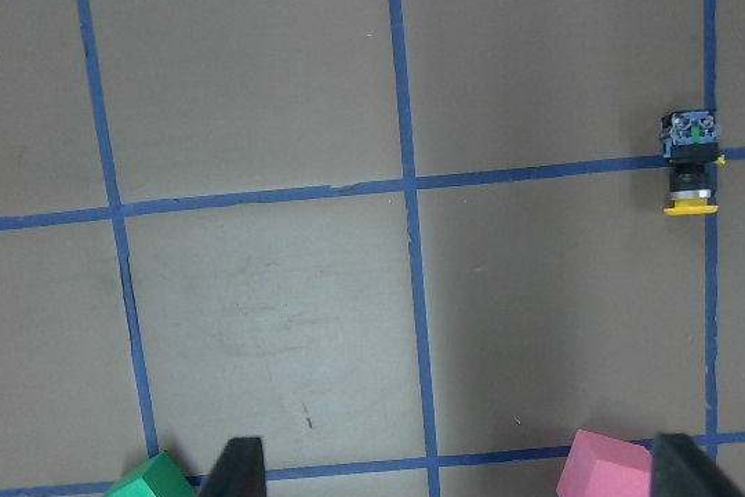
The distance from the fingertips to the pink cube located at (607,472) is 369 mm.
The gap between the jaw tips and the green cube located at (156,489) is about 436 mm.
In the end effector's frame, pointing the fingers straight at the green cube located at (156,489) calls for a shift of 223 mm left and 192 mm down.
